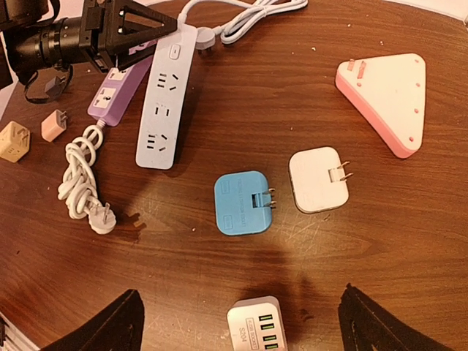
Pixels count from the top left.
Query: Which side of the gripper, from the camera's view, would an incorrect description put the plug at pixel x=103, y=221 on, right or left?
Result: right
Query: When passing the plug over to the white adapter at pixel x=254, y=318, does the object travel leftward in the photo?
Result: no
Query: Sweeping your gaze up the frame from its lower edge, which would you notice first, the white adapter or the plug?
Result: the white adapter
